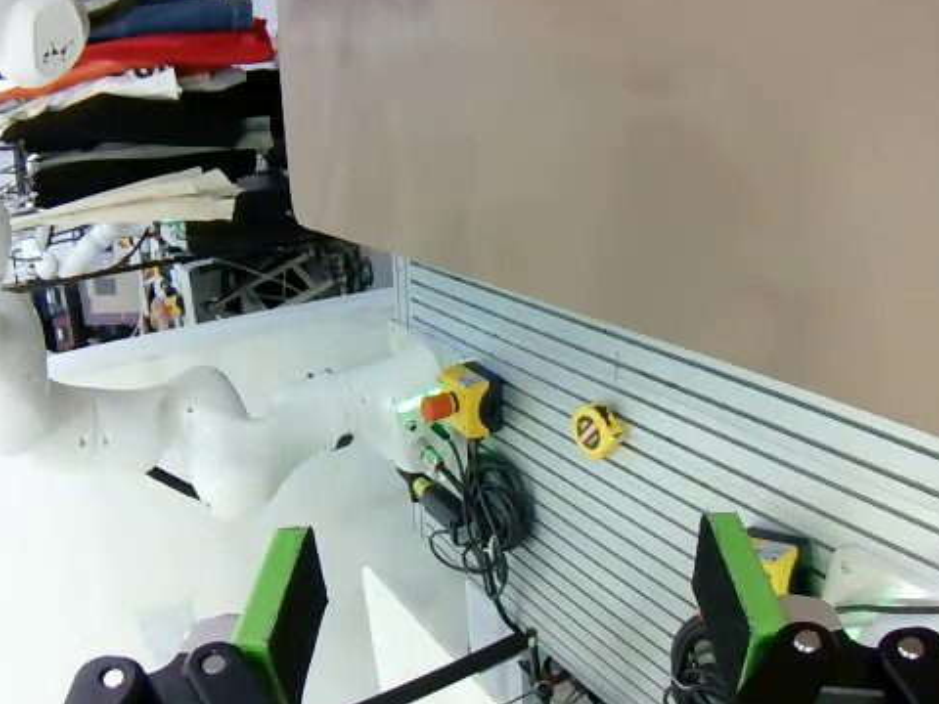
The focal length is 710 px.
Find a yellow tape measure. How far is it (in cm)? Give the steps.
Pixel: (599, 431)
Edge pixels: (581, 409), (611, 451)
Size in the image = √((611 − 581)² + (451 − 409)²) = 52 px
Real size ≈ 5.7 cm
Depth = focal length × real size ÷ size in the image = 710 × 5.7 ÷ 52 = 77.8 cm
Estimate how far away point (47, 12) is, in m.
0.436
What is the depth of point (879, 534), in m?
0.512
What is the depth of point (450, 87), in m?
0.651
